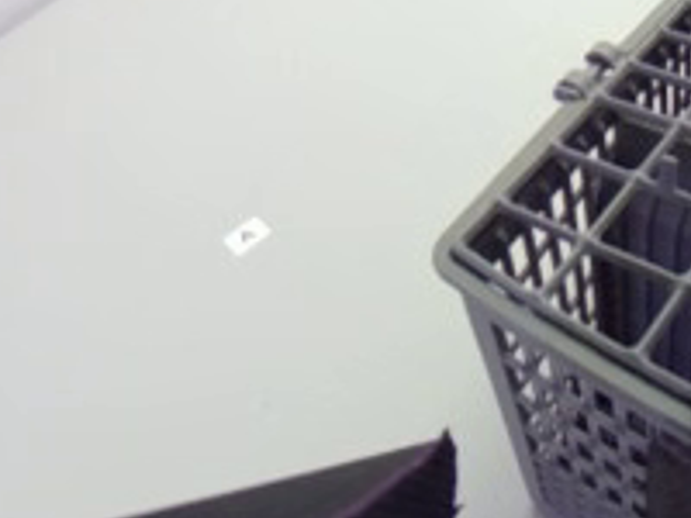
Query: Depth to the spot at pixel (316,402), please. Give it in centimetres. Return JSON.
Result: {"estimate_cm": 27}
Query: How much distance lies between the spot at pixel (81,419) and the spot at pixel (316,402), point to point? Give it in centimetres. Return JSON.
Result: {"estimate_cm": 10}
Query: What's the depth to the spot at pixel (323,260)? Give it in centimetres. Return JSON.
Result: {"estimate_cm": 31}
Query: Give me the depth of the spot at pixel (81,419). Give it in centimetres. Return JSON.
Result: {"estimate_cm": 30}
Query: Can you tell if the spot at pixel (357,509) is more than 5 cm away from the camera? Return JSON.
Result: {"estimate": true}
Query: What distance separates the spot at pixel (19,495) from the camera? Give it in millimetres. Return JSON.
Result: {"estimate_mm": 283}
